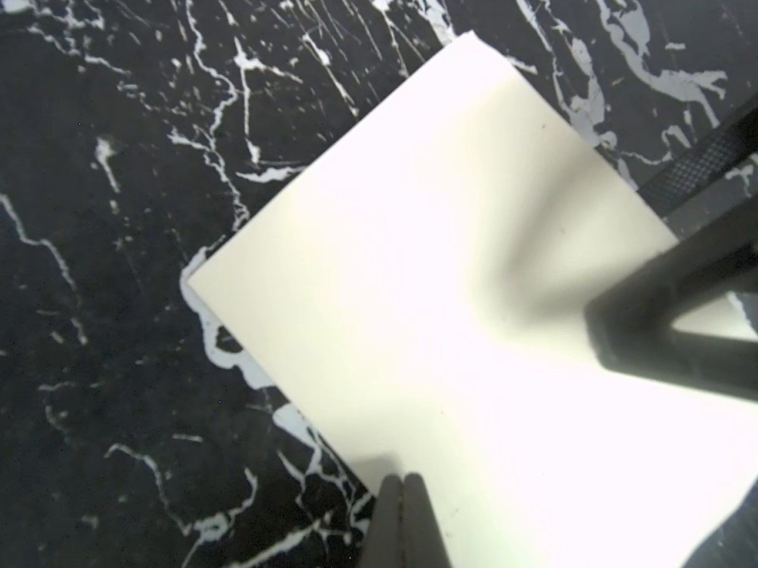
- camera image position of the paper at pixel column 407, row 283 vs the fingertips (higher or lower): higher
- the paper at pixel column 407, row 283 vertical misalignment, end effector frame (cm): up by 4
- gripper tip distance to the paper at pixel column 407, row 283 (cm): 5
